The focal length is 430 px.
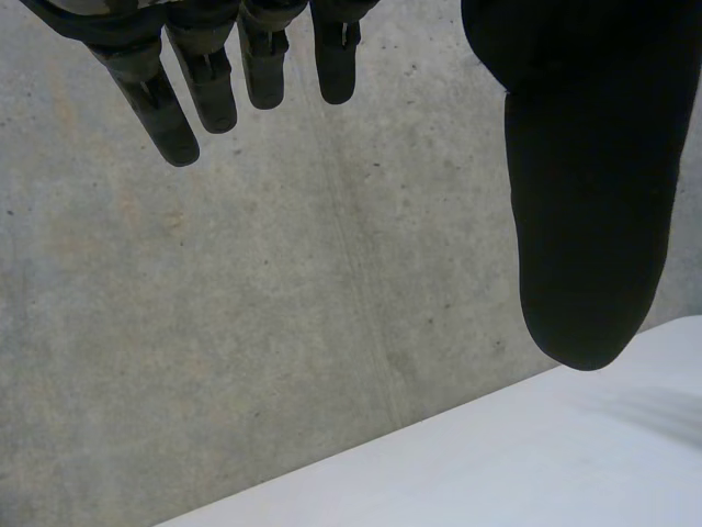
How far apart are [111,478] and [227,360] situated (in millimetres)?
221

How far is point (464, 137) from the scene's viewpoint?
0.746 m

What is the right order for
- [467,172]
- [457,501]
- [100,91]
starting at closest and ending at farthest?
[457,501] < [100,91] < [467,172]

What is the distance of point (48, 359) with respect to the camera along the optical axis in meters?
0.579

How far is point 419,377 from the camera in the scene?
2.346ft

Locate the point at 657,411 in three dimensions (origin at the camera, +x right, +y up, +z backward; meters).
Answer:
(0.387, -0.182, -0.540)

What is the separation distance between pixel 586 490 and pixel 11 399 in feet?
2.318

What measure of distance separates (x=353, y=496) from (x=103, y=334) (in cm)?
40.3

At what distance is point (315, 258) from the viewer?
67.4cm

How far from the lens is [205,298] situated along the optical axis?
631mm

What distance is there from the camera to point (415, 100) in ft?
2.372

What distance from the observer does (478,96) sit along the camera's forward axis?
2.478ft

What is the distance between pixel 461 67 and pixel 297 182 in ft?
1.178

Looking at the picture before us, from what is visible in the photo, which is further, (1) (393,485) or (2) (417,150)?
(2) (417,150)

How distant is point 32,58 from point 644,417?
92.7 cm

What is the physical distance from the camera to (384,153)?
0.707m

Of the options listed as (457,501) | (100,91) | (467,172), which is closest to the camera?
(457,501)

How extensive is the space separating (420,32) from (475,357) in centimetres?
56.4

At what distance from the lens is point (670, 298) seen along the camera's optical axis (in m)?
0.858

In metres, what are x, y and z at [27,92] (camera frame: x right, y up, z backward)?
(-0.438, 0.236, -0.577)

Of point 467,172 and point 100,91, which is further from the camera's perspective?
point 467,172

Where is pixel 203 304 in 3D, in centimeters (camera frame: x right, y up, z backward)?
(-21.8, -5.5, -63.0)

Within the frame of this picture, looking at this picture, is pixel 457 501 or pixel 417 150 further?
pixel 417 150
